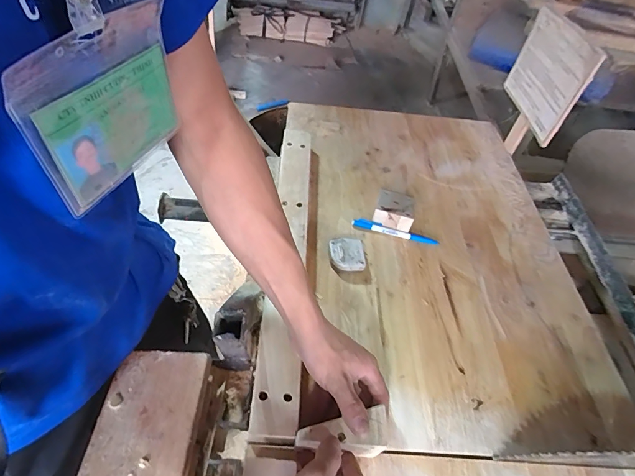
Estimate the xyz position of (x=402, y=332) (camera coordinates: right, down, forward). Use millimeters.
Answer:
(110, 124, 489)

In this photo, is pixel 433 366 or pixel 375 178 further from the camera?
pixel 375 178

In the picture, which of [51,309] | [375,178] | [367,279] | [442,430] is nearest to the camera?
[51,309]

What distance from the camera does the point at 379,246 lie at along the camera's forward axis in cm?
58.3

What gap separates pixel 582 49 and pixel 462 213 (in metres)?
0.312

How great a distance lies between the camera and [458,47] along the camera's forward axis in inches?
81.58

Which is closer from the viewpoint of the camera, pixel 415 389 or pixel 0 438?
pixel 0 438

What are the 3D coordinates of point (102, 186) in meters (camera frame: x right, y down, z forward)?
(-0.122, -0.029, 0.204)

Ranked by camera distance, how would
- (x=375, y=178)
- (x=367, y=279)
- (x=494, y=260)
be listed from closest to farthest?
(x=367, y=279) → (x=494, y=260) → (x=375, y=178)

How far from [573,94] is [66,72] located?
2.410ft

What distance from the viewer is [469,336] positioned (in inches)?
19.66

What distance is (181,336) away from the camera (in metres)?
0.523

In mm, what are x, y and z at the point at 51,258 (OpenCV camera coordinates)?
(-174, 13, 234)

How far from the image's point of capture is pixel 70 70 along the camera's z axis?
6.50 inches

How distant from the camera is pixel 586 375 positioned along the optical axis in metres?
0.487

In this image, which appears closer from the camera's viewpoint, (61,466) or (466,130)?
(61,466)

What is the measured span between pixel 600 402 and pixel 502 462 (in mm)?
165

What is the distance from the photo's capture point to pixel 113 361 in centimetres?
36.5

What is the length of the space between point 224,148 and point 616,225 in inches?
56.17

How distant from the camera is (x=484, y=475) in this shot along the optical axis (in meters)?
0.396

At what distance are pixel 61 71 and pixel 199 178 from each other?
0.193m

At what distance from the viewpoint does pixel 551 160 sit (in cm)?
142.7

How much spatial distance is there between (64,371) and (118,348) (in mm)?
53
